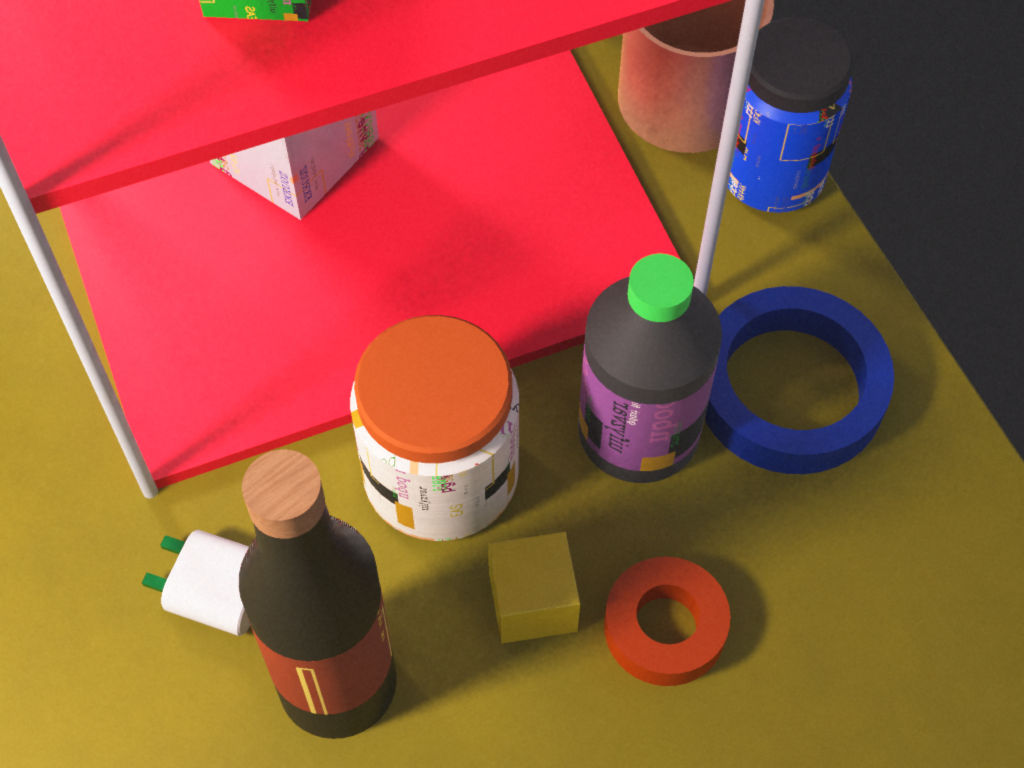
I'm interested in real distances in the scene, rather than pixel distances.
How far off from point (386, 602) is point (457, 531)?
0.052 meters

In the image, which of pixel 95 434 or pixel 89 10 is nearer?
pixel 89 10

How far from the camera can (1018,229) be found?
6.808ft

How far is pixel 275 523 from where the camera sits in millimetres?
619

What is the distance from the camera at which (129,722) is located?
815 millimetres

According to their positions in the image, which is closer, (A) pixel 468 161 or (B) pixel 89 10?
(B) pixel 89 10

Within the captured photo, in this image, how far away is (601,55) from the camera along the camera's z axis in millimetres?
1022

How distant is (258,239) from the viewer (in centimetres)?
94.3

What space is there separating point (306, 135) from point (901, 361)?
1.164 feet

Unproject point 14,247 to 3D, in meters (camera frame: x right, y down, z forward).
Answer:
(-0.290, -0.080, 0.952)

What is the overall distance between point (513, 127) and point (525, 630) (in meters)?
0.321

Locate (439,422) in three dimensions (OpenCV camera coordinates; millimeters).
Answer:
(-35, 18, 780)

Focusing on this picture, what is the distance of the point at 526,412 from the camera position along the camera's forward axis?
90.0cm

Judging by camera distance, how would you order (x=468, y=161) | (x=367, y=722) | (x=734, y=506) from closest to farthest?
(x=367, y=722) → (x=734, y=506) → (x=468, y=161)

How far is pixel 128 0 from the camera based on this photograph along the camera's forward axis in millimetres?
693

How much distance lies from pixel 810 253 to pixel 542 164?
0.544 feet

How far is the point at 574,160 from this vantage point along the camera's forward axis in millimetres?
970
